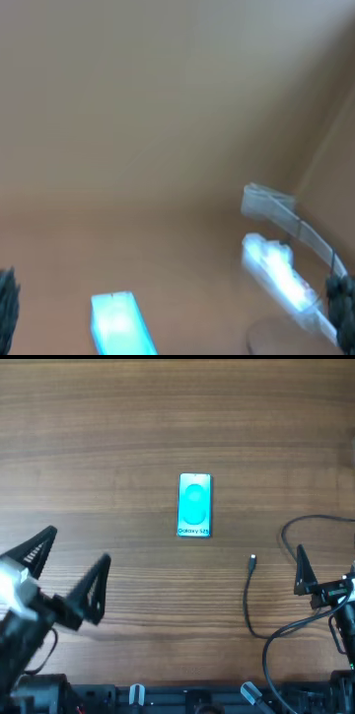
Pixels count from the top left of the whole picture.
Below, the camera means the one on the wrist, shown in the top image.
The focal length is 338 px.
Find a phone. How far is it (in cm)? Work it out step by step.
Pixel: (119, 322)
Opposite edges: (90, 323), (144, 323)
Size in pixels = 144 − 90 = 54 px
True size ≈ 8.0 cm
Depth = focal length × true size / size in pixels = 338 × 8.0 / 54 = 50.1 cm
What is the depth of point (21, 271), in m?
0.532
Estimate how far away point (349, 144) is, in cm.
101.7
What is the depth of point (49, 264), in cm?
56.5
